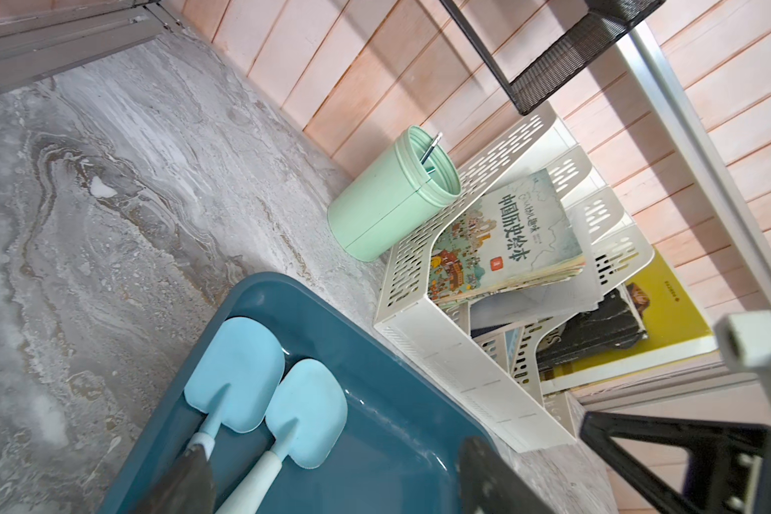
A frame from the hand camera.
[request] right shift needed to reach the shovel located at (306, 416)?
[reply] no
[request] Depth of the shovel located at (306, 416) from the viewer in centimeters?
[reply] 30.4
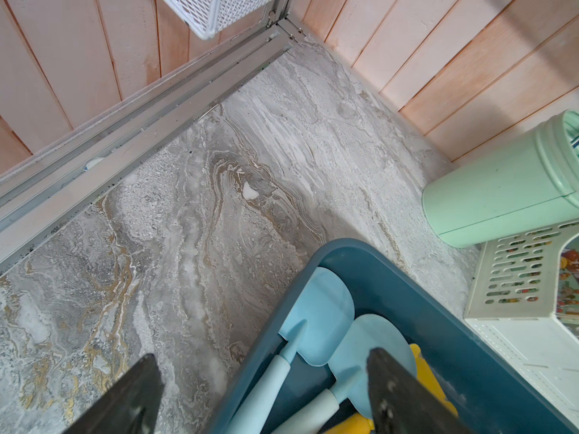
[request] right shift needed to reach the dark teal storage box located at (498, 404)?
[reply] yes
[request] Depth of the dark teal storage box from the viewer in centimeters?
[reply] 24.1
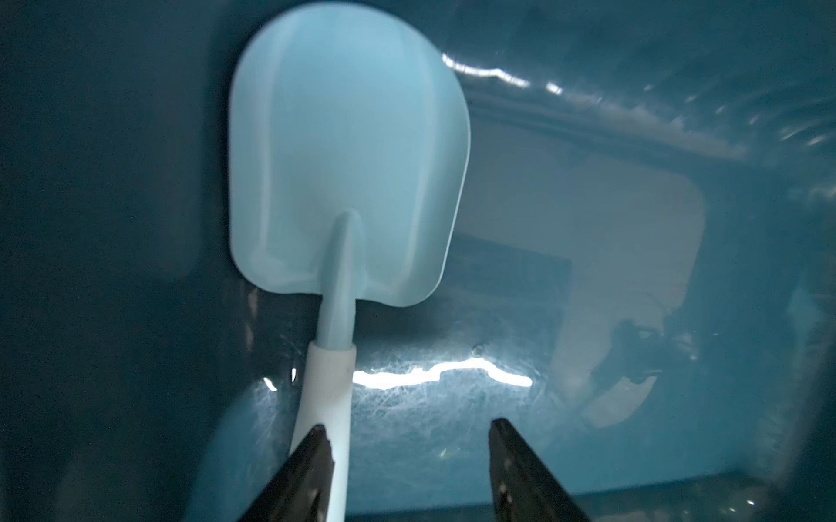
[request] right shift needed to reach the shovel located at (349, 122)?
[reply] no
[request] Depth of the shovel from the viewer in centimeters?
[reply] 9.4
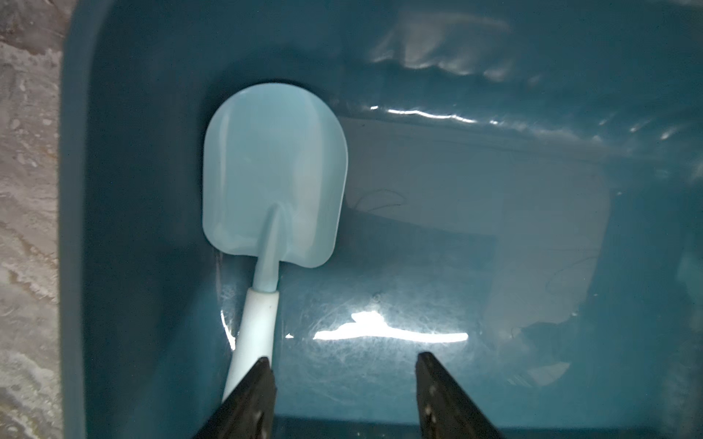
[request] right shift needed to reach the shovel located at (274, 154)?
[reply] no
[request] Depth of the shovel from the viewer in centimeters?
[reply] 12.4
